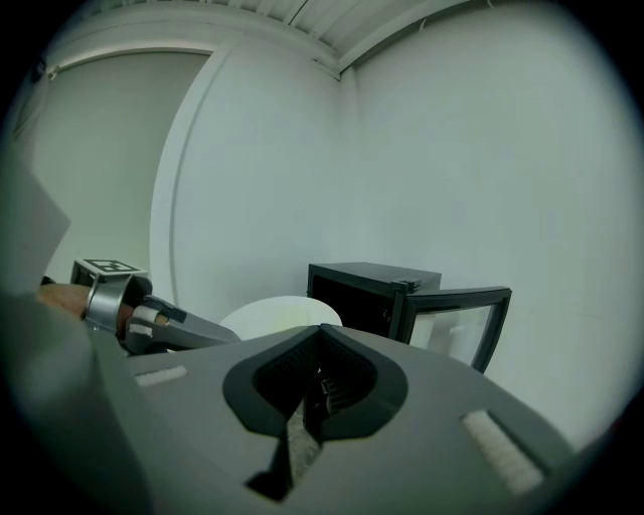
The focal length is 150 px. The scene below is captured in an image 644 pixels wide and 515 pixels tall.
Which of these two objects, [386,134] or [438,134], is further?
[386,134]

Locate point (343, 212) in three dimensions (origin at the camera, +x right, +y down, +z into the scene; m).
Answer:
(0.135, -0.270, 0.964)

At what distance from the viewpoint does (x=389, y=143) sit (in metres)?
0.701

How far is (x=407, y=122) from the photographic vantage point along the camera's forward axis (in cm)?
60.9

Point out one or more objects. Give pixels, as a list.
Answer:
- fridge door [459, 311]

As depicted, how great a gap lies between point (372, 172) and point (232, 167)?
740 mm

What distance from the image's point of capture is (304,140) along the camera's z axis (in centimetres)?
77.8

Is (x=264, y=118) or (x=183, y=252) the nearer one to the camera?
(x=183, y=252)

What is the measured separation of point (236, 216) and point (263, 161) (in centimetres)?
31.2

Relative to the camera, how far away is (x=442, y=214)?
1.820ft

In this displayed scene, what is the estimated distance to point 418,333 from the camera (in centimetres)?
26.4

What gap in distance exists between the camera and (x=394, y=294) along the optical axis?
0.914ft

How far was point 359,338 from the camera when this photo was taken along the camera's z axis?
0.086 meters

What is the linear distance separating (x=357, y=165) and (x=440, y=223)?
601 mm

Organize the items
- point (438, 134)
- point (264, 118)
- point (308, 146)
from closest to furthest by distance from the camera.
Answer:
point (438, 134) → point (264, 118) → point (308, 146)

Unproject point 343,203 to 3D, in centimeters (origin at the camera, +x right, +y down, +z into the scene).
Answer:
(13.4, -32.8, 95.2)

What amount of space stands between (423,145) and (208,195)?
1.034 m

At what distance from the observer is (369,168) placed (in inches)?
31.86
